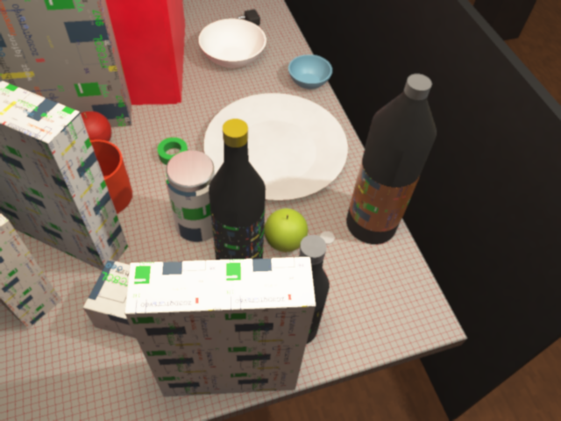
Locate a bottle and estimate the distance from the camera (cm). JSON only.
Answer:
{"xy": [237, 199], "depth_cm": 65.9}

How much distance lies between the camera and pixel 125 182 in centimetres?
86.0

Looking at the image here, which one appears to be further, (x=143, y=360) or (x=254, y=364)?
(x=143, y=360)

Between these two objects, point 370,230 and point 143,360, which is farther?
point 370,230

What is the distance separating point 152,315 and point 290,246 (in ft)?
1.15

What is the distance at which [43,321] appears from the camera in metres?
0.77

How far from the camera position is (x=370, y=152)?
28.56 inches

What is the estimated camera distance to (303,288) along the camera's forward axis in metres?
0.51

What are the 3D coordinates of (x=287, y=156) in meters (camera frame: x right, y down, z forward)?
(0.012, -0.100, 0.970)

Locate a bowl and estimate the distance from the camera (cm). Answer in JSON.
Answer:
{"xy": [232, 42], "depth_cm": 115.1}

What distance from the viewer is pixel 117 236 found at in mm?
797

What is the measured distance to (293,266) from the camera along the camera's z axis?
1.729ft

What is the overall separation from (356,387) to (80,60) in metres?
1.11

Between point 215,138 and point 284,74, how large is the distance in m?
0.24

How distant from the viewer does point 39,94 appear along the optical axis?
35.60 inches

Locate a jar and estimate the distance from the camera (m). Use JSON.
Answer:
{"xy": [190, 194], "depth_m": 0.748}

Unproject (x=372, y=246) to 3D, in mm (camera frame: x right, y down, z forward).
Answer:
(154, 61, 868)

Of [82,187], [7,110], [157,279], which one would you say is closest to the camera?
[157,279]

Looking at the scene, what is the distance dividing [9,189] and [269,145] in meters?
0.45

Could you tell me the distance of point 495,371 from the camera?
115.6 centimetres
